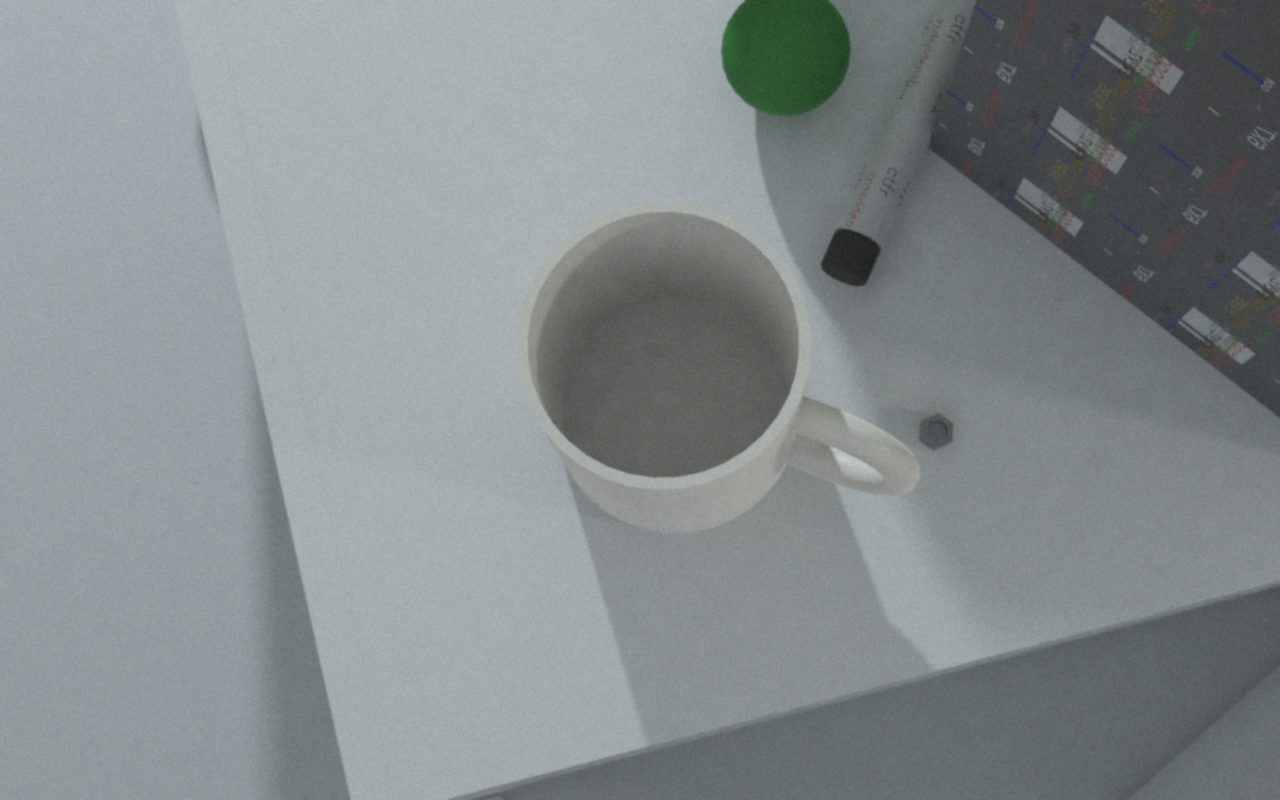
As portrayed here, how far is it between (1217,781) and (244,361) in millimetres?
473

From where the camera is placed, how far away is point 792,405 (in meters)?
0.464

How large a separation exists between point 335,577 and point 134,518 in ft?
1.092

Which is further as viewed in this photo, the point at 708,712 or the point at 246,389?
the point at 246,389

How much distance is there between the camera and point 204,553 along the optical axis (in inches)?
33.71

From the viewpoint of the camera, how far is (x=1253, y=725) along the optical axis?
0.746 meters

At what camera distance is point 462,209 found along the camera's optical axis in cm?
58.1

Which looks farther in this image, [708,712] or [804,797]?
[804,797]

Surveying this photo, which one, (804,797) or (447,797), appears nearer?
(447,797)

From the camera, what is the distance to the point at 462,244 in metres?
0.579

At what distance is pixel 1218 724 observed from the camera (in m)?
0.805

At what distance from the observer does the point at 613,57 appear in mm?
588

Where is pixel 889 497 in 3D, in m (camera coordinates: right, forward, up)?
(0.076, 0.557, -0.030)

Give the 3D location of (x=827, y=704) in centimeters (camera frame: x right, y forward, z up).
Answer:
(8.4, 81.6, -13.6)

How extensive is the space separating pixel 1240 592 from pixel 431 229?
0.331 m

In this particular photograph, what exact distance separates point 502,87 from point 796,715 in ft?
1.183

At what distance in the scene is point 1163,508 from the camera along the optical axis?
1.812 ft

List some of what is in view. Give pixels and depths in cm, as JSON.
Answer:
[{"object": "nut", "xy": [940, 421], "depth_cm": 55.6}]
